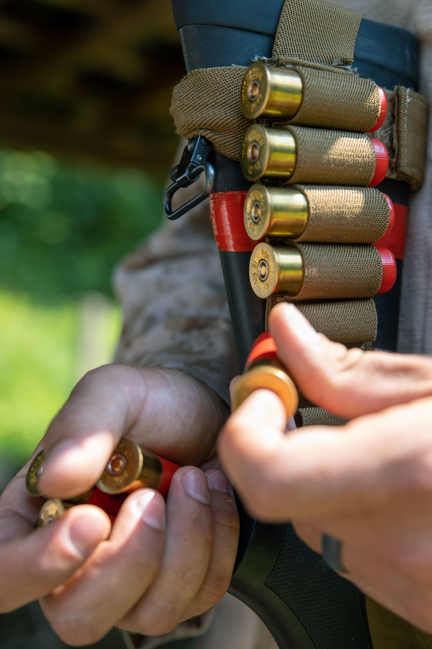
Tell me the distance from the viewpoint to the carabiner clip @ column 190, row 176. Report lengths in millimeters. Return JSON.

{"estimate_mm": 354}

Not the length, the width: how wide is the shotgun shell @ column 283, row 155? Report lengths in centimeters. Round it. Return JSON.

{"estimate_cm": 2}

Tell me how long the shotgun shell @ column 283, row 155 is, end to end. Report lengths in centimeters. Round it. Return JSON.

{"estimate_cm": 6}

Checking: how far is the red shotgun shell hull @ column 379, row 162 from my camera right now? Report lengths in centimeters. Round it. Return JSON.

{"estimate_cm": 36}

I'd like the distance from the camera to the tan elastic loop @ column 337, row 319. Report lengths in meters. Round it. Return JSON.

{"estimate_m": 0.36}

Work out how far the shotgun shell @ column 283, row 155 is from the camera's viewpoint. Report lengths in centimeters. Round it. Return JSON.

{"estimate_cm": 34}

